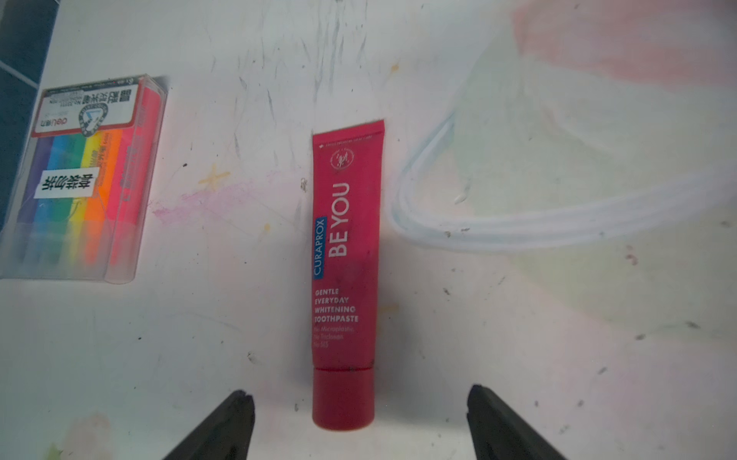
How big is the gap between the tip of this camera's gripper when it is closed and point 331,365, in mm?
27

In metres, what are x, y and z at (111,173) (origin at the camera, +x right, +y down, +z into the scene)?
(-0.173, -0.046, 0.179)

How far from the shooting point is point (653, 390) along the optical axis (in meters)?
0.114

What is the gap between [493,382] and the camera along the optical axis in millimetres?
124

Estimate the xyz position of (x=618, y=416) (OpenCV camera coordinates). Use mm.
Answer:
(114, 71, 114)

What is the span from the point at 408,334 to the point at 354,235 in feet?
0.182

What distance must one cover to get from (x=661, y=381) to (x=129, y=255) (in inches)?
11.79

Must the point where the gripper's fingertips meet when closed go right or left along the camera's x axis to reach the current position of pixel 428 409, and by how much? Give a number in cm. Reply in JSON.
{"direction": "right", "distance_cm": 3.3}

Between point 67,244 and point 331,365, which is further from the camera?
point 67,244

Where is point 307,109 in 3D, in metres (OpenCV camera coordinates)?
(-0.037, -0.087, 0.177)

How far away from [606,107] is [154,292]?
0.938 feet

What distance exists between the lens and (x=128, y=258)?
173 millimetres

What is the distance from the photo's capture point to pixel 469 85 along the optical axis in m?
0.159

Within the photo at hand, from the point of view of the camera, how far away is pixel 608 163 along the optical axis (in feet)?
0.447

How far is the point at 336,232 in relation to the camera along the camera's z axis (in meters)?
0.135

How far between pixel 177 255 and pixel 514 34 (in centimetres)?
25.2

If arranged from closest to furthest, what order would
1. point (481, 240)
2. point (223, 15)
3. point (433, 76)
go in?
point (481, 240)
point (433, 76)
point (223, 15)

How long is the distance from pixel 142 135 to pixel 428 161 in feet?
0.665

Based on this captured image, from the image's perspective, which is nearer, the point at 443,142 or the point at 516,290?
the point at 516,290

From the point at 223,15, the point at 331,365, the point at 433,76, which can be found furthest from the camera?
the point at 223,15

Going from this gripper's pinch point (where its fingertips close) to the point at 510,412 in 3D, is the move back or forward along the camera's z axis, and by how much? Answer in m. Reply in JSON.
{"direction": "back", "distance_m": 0.017}

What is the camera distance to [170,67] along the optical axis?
8.19 inches

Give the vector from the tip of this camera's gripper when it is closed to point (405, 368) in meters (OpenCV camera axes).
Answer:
(0.023, 0.009, 0.036)

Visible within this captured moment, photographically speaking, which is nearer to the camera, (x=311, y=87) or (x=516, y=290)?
(x=516, y=290)

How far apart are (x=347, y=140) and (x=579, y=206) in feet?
0.425

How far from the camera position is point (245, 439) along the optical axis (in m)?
0.089

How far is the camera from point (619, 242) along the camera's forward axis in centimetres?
12.8
